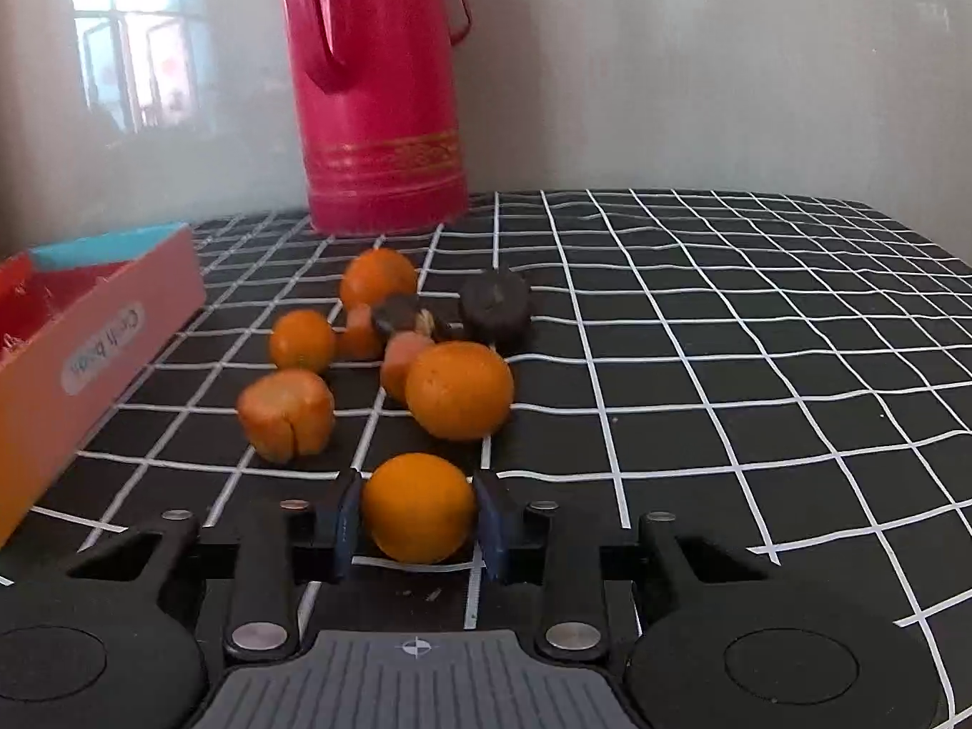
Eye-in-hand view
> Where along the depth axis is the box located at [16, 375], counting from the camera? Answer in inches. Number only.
6.7
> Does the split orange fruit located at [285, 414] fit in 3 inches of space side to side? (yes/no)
yes
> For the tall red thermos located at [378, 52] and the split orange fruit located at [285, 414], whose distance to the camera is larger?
tall red thermos
